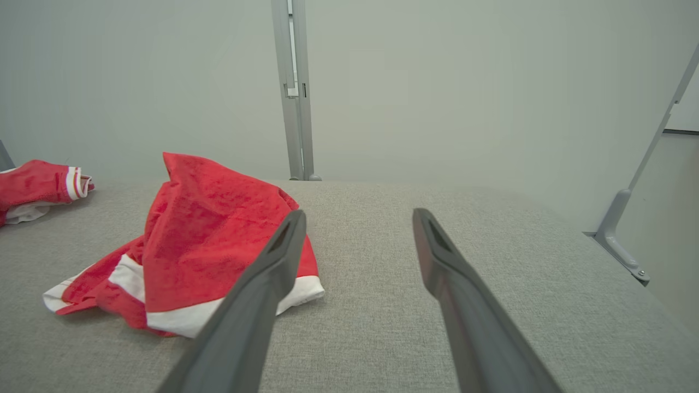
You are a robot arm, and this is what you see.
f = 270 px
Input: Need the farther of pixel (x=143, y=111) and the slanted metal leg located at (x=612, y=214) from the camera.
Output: I'd go with the slanted metal leg located at (x=612, y=214).
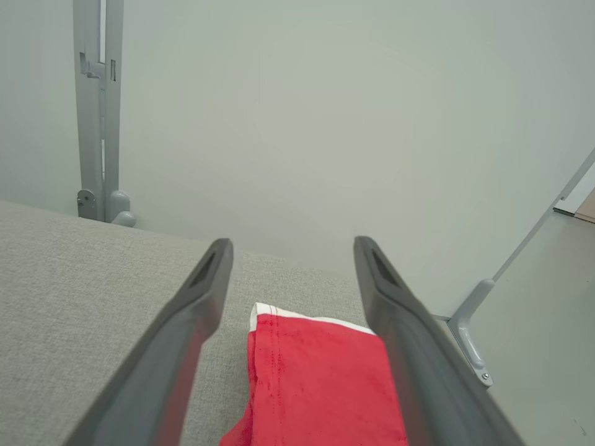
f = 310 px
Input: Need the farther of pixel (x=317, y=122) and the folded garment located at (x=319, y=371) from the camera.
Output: I'd go with pixel (x=317, y=122).
